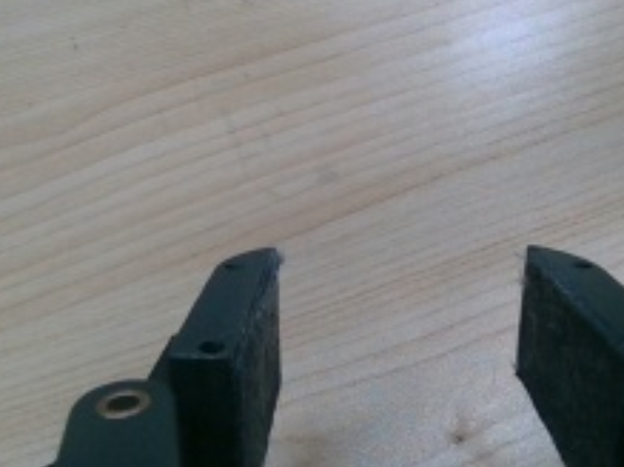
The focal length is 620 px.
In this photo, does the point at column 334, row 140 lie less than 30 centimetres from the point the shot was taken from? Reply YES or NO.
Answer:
YES
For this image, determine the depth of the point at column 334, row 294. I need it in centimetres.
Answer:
15.3
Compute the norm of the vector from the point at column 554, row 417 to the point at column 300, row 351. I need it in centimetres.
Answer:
6.6
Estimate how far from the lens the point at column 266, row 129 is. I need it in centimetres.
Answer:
19.2
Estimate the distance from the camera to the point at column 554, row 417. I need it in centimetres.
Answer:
9.1
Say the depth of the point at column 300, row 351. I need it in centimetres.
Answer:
14.4
